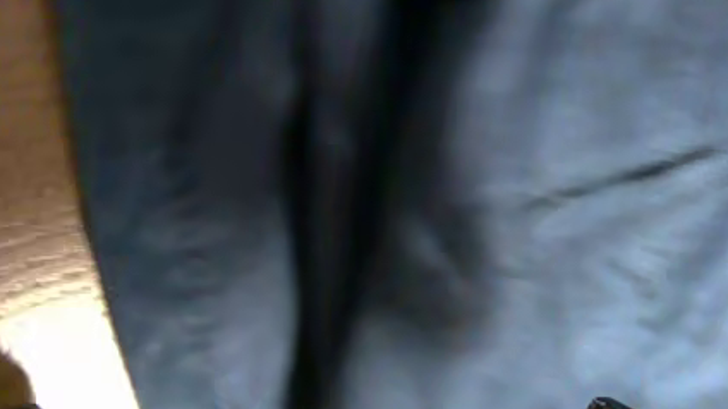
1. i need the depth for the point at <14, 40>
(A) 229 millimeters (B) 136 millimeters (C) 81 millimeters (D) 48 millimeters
C
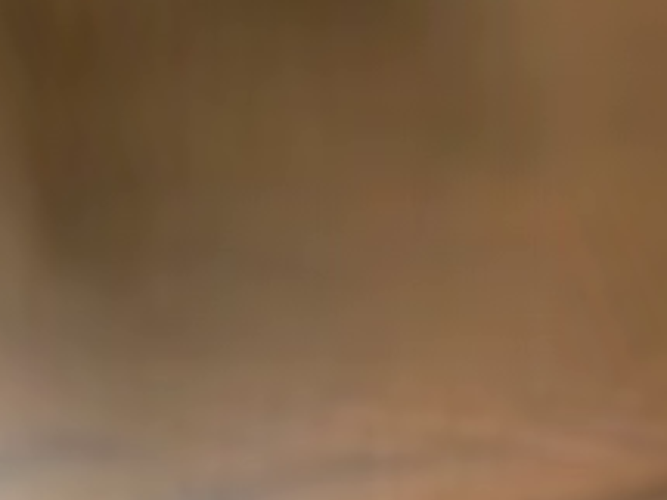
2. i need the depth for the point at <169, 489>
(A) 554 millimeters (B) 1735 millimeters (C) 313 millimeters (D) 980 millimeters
C
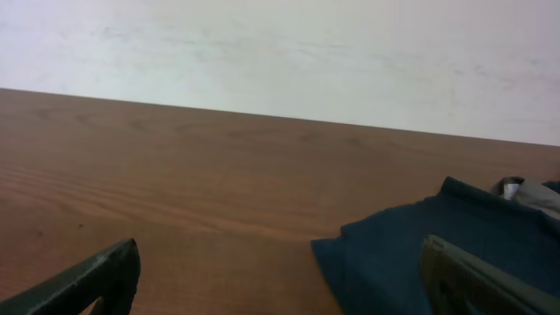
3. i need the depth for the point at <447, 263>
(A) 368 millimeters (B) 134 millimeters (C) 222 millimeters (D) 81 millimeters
D
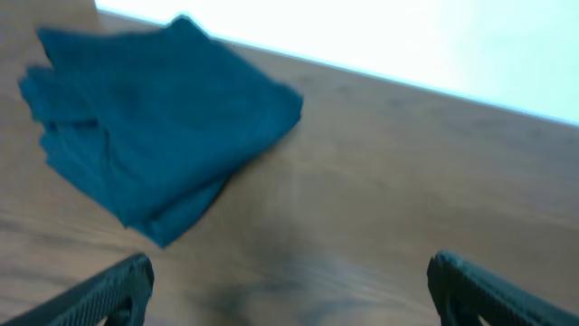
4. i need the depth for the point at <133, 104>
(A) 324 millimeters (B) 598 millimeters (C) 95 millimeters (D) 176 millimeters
A
